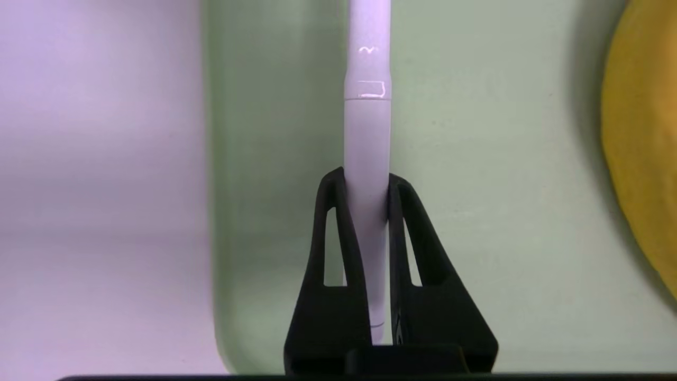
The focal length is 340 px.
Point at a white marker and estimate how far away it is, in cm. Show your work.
Pixel: (366, 137)
Opposite edges: (344, 170), (388, 171)
Apparent size = √((388 - 344)² + (171 - 170)²) = 44 px
True size ≈ 1.9 cm
Depth = focal length × true size / apparent size = 340 × 1.9 / 44 = 14.7 cm
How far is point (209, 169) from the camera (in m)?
0.154
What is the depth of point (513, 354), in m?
0.165
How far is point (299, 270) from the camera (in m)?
0.159
